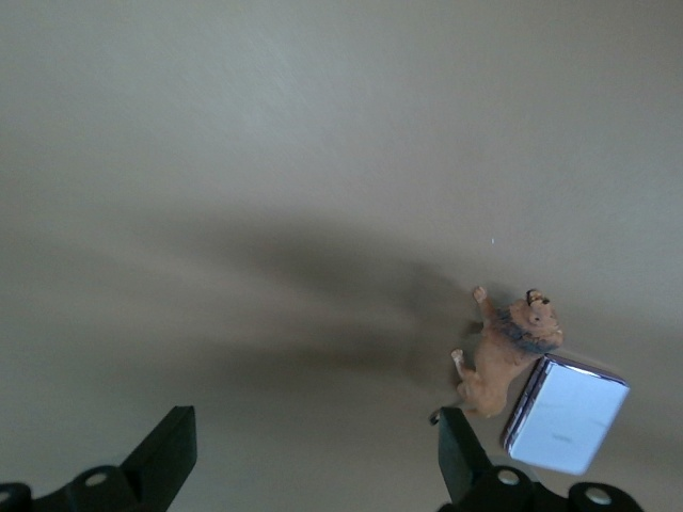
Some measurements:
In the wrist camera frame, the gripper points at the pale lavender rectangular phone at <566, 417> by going down.
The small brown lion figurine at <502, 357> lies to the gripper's right.
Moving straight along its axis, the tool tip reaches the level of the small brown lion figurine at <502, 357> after 0.093 m.
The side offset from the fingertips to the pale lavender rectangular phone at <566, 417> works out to 0.180 m to the right.
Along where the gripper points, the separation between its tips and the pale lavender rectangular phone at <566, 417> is 0.146 m.
